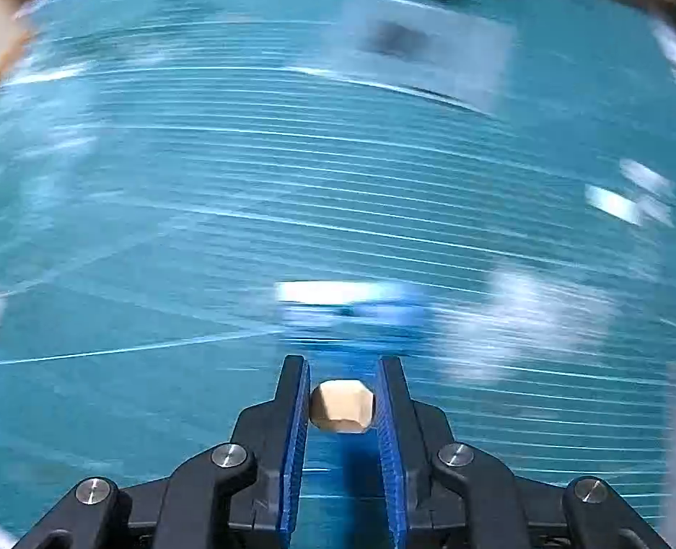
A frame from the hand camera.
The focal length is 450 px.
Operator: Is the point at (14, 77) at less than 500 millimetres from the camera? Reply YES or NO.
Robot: YES
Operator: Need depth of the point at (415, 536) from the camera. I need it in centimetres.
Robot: 6.8 centimetres
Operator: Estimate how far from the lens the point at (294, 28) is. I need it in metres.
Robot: 0.236 metres
